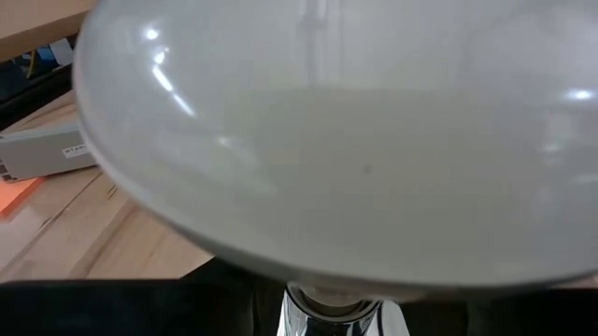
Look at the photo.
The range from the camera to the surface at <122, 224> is 22 cm.
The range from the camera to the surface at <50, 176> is 26 cm.
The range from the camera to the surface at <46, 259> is 19 cm.
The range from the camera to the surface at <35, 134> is 25 cm.
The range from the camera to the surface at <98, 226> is 21 cm.
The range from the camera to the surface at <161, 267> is 19 cm.
